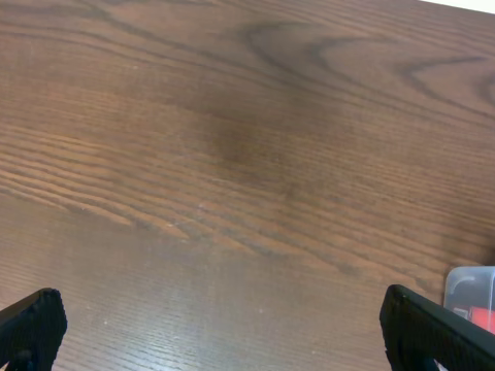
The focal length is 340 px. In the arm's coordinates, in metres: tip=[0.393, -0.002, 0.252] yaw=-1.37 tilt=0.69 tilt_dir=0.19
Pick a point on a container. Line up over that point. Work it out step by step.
Container: pixel (493, 295)
Where the gripper would land: (208, 276)
Gap right in the image ≈ 0.255 m
Gap up in the image ≈ -0.012 m
Image right, in the arm's axes = (cos(yaw), sin(yaw)) = (cos(-1.37), sin(-1.37)) = (0.199, -0.980)
Image up, in the arm's axes = (-sin(yaw), cos(yaw)) = (0.980, 0.199)
Move = gap right * image right + gap up * image up = 0.255 * (0.199, -0.980) + (-0.012) * (0.980, 0.199) = (0.039, -0.252) m
Target = tip + move = (0.393, -0.002) + (0.039, -0.252) = (0.432, -0.254) m
Distance to move = sqrt(0.039^2 + (-0.252)^2) = 0.255 m
Lined up before the move (within 0.02 m)? 0.255 >= 0.02, so no
